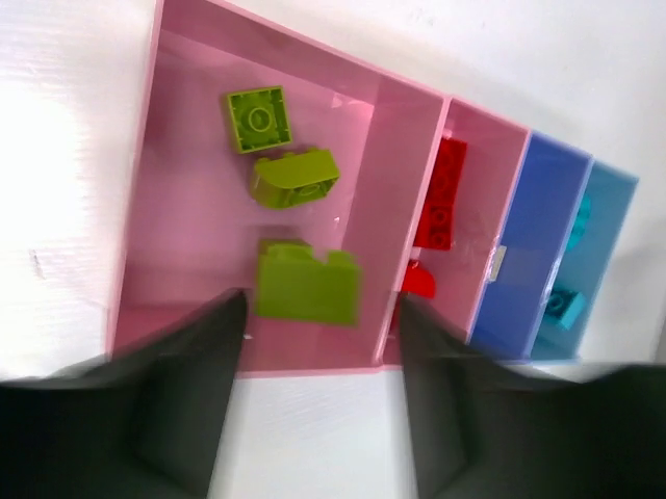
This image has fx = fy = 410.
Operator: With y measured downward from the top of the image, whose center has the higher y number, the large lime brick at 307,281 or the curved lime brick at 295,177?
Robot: the large lime brick
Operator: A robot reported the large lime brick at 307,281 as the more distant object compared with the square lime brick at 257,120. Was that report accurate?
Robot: no
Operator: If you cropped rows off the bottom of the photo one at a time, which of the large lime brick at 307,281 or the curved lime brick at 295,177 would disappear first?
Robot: the large lime brick
